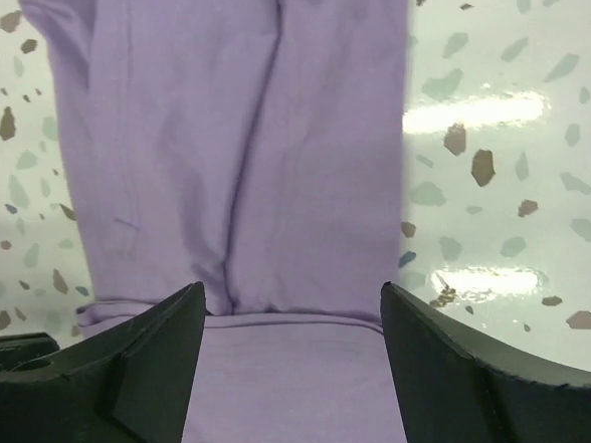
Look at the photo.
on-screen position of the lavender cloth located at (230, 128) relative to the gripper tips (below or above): Above.
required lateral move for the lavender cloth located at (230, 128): Left.
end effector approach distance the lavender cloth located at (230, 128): 137 mm.
